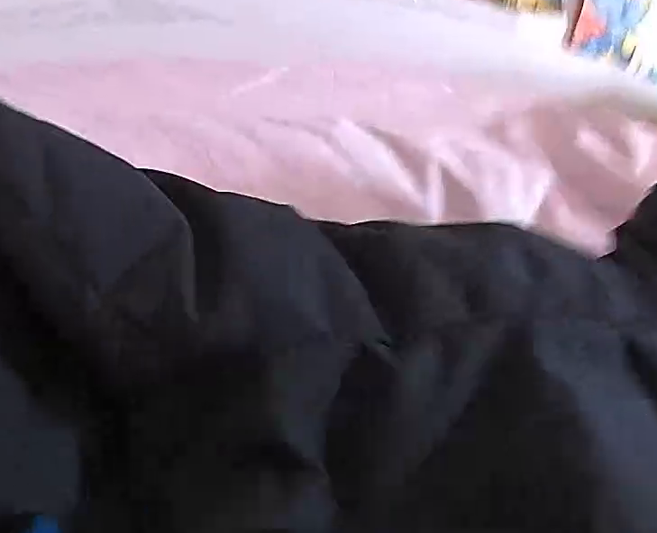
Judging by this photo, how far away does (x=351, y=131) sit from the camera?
12.55 inches

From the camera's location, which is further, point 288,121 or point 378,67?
point 378,67

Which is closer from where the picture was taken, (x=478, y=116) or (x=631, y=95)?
(x=478, y=116)

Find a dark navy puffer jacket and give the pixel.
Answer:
(140, 362)

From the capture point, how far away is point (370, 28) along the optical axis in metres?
0.43

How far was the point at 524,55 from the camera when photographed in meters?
0.49

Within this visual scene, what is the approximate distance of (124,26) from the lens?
14.16 inches

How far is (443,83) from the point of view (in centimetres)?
43.5

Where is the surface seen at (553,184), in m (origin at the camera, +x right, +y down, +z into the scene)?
(0.158, -0.063, 0.366)

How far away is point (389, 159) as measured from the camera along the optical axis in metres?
0.31

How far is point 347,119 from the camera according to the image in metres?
0.33

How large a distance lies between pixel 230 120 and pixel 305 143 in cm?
4.1

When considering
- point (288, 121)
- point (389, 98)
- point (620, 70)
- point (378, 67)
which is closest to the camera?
point (288, 121)

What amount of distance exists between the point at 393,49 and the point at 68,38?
0.26m

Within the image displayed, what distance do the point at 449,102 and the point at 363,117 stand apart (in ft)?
0.33

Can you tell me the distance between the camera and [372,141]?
0.32m

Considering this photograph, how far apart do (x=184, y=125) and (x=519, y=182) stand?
0.699ft

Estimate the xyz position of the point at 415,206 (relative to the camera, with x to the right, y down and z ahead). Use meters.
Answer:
(0.046, -0.032, 0.292)
